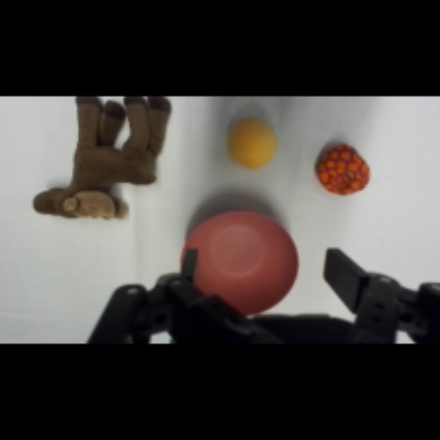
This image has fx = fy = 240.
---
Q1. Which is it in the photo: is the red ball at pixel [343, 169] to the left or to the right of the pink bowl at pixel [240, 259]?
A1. right

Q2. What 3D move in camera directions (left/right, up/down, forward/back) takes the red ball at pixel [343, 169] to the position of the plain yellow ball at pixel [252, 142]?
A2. 12.5 cm left; 3.1 cm up; 1.9 cm back

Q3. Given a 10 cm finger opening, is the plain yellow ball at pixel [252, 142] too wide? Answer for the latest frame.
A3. no

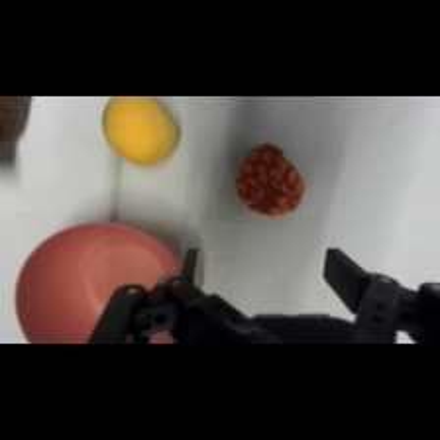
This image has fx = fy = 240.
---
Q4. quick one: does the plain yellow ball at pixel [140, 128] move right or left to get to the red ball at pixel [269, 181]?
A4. right

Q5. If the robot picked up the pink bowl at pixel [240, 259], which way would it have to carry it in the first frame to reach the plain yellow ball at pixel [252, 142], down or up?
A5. up

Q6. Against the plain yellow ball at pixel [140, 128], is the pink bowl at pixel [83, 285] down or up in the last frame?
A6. down

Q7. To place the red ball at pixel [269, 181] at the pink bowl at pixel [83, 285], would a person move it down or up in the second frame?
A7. down

